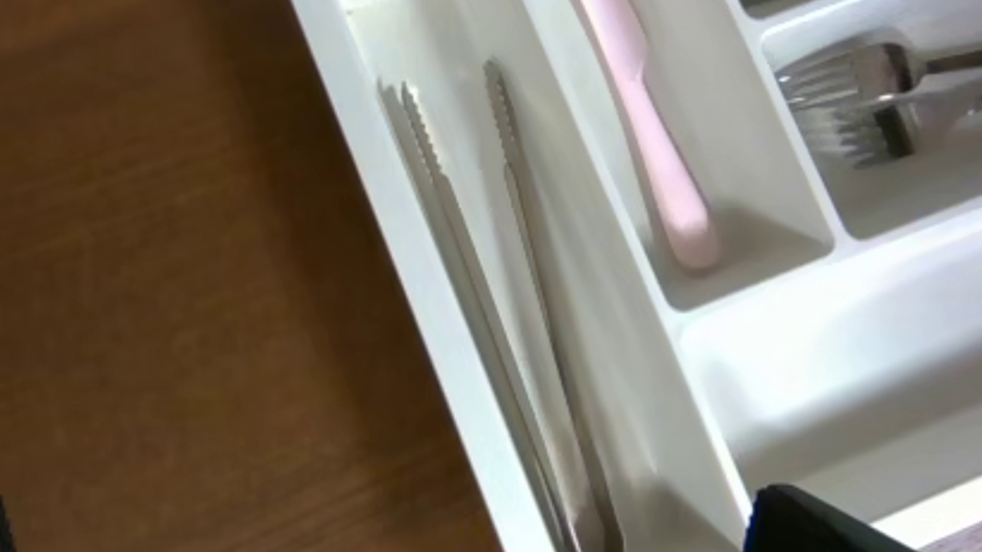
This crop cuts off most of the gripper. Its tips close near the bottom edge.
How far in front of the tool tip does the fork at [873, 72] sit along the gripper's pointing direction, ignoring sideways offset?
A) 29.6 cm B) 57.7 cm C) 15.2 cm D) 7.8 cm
A

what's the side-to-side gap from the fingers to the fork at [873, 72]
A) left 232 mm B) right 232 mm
B

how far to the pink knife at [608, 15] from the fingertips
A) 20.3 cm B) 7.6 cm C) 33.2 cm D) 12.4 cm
C

